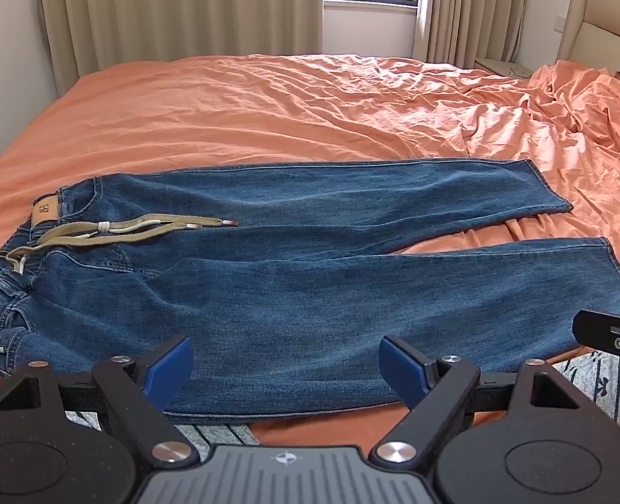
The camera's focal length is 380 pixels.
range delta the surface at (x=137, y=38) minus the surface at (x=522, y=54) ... -28.6cm
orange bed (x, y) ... (x=258, y=111)
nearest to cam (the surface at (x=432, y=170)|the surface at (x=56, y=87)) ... the surface at (x=432, y=170)
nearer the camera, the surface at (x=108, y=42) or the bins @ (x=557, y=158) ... bins not visible
